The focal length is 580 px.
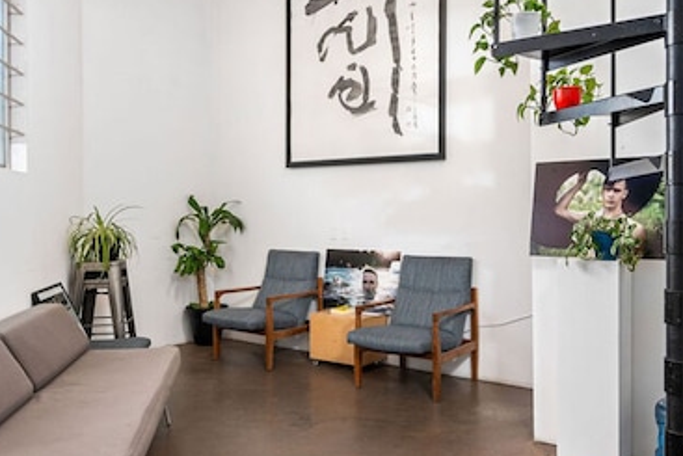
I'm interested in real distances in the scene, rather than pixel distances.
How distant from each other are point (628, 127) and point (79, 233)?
3914mm

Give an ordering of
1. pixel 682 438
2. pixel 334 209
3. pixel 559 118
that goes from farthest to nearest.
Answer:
pixel 334 209 → pixel 559 118 → pixel 682 438

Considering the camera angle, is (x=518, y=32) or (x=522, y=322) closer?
(x=518, y=32)

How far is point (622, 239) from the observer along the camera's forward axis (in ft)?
8.43

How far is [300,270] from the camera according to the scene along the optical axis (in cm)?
530

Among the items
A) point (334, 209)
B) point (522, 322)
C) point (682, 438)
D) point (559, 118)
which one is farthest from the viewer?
point (334, 209)

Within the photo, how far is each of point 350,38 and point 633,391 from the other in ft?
12.0

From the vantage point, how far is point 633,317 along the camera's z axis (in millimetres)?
2843

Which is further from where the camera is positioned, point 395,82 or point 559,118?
point 395,82

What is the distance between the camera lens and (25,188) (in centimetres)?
375

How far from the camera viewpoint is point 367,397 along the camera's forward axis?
398 centimetres

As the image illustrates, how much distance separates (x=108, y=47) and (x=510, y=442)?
4.37 m

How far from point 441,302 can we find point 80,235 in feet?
9.13

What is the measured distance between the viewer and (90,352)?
3730 mm

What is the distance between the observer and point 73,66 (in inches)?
181

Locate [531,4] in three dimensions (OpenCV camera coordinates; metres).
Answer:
(0.90, -1.06, 2.67)

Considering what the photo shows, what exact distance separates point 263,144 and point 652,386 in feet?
13.4

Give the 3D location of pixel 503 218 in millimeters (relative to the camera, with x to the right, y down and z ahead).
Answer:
(1232, -72, 4294)

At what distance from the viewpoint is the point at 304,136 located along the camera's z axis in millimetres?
5404

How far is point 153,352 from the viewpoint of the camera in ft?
11.7

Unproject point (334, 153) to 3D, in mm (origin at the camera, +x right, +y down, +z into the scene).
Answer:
(-55, -672, 5206)

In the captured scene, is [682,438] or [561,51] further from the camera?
[561,51]

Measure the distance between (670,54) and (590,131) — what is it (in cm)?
104
